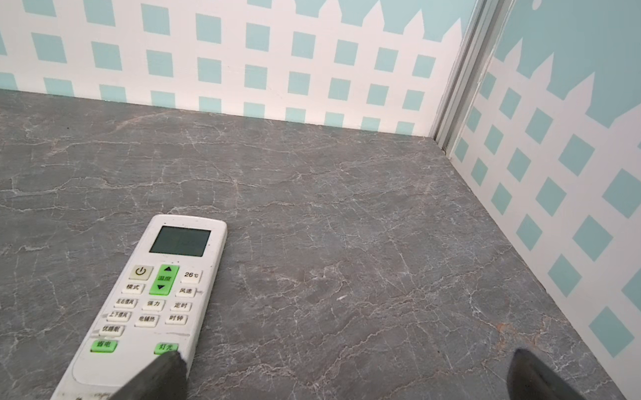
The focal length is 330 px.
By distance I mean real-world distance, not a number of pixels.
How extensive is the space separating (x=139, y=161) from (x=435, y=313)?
0.305 metres

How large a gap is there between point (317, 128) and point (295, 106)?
6.2cm

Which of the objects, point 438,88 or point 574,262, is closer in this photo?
point 574,262

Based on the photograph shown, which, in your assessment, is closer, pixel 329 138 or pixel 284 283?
pixel 284 283

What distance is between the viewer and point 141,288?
220 millimetres

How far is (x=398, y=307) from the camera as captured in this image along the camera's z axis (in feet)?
0.843

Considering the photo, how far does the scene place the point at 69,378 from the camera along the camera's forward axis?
179 millimetres

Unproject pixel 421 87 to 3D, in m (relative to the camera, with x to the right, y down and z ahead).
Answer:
(0.157, -0.163, 0.497)

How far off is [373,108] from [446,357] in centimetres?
36.5

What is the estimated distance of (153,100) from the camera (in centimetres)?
47.0

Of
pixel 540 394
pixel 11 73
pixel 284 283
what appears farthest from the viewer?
pixel 11 73

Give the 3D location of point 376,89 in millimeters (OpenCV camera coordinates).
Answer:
(86, -157, 493)

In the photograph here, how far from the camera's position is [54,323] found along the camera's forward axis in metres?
0.216

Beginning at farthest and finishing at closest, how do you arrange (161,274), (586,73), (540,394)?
(586,73) > (161,274) > (540,394)

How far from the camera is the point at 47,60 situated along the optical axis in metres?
0.430

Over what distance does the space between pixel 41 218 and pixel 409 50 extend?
1.458 ft

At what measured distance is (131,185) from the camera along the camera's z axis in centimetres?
31.6

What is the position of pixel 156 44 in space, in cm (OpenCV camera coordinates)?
(-20.4, -18.5, 43.0)

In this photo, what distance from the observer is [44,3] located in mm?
396

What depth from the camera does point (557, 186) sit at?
0.338 meters

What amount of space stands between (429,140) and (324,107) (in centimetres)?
16.5

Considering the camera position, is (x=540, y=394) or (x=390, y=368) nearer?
(x=540, y=394)

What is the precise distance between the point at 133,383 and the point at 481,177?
476 millimetres
